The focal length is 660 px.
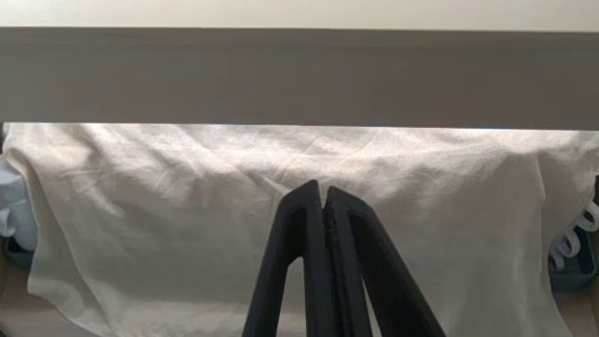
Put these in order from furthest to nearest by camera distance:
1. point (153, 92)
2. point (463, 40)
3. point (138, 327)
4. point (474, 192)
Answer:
point (138, 327) > point (474, 192) > point (153, 92) > point (463, 40)

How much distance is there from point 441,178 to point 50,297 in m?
0.530

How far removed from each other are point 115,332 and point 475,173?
0.501 meters

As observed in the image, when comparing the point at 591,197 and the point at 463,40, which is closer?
the point at 463,40

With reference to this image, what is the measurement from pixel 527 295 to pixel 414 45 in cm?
47.3

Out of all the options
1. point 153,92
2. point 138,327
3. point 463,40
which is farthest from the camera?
point 138,327

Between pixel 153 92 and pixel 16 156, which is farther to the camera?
pixel 16 156

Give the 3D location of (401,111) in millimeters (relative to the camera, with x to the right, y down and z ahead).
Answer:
(78, -44, 519)

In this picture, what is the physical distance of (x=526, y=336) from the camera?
2.746ft

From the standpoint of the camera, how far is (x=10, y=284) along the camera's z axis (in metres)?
0.863

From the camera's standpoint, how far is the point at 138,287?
0.860 metres

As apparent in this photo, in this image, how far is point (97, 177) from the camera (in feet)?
2.625

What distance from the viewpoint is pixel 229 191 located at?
799 millimetres

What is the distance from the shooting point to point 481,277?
0.814 metres

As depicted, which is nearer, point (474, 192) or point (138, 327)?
point (474, 192)

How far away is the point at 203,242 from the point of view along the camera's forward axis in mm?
836

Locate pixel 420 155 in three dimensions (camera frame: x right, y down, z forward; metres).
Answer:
(0.140, -0.014, 0.784)

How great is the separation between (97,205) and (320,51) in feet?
1.473

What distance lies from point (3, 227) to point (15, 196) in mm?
42

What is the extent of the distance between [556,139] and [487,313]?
232 millimetres

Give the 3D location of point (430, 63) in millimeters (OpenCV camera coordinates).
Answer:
(92, -73, 480)

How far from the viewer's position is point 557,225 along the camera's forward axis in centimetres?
80.2

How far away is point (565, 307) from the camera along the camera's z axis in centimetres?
86.7
